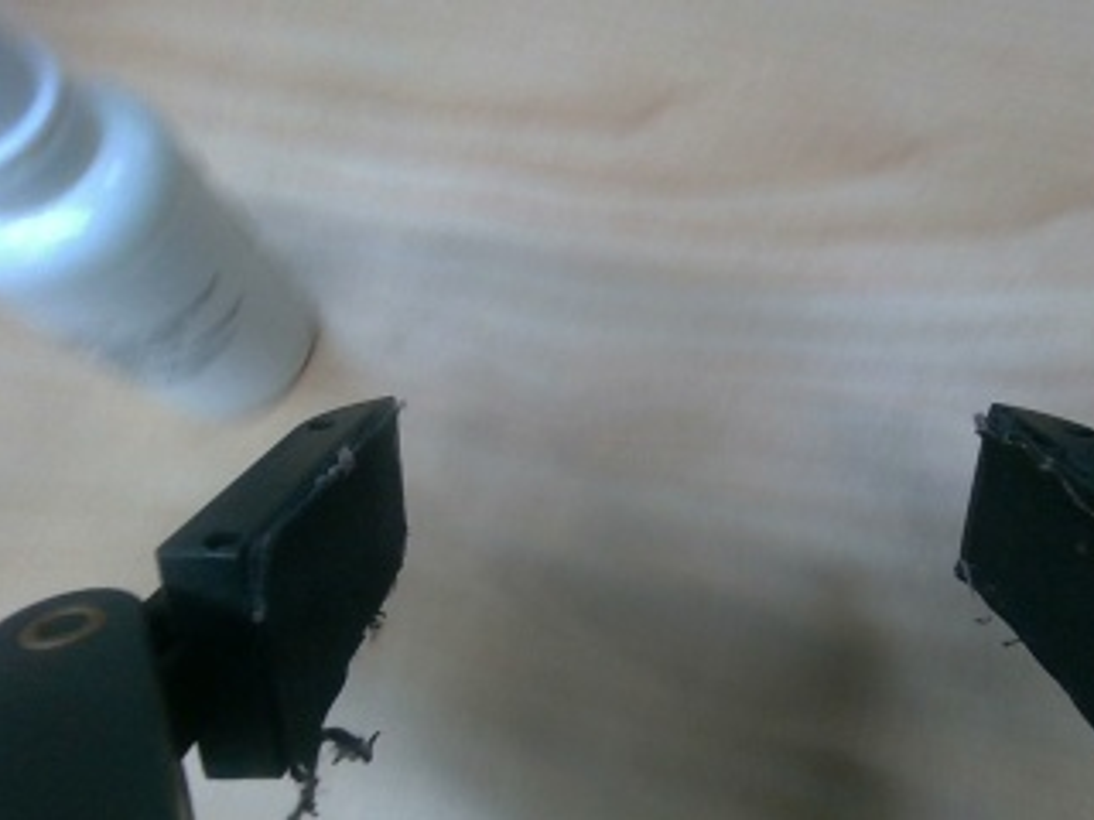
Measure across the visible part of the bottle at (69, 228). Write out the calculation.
Real span ≈ 2.9 cm
Endpoints: (19, 312), (142, 107)
Apparent span = √((142 − 19)² + (312 − 107)²) = 239 px
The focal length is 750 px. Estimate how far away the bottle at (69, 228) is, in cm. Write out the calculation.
Depth = focal length × real span / apparent span = 750 × 2.9 / 239 = 9.1 cm
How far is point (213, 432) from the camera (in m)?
0.131
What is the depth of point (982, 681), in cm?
11.6
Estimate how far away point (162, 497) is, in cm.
12.6
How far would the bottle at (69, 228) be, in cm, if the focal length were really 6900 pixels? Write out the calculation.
Depth = focal length × real span / apparent span = 6900 × 2.9 / 239 = 83.7 cm
